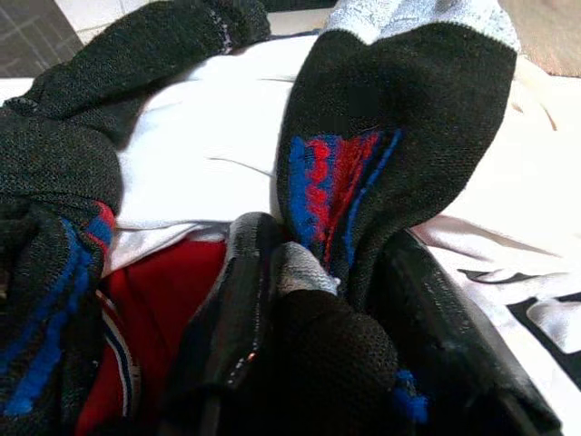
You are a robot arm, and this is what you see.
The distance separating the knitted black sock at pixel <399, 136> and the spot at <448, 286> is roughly 3.2 cm.
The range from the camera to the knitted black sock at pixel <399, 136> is 7.7 cm.
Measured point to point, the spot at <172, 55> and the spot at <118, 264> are 7.8 cm apart.
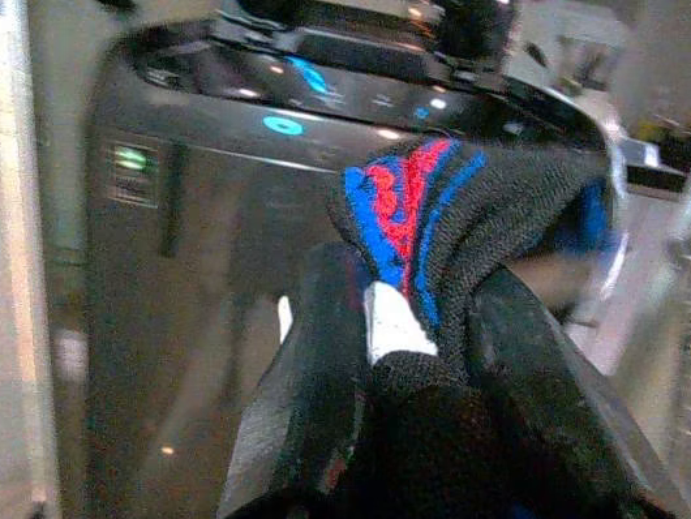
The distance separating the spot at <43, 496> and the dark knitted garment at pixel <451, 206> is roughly 69.9 cm.
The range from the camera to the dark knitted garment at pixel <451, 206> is 8.8 cm.
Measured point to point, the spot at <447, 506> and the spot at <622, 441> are 2.1 cm apart.
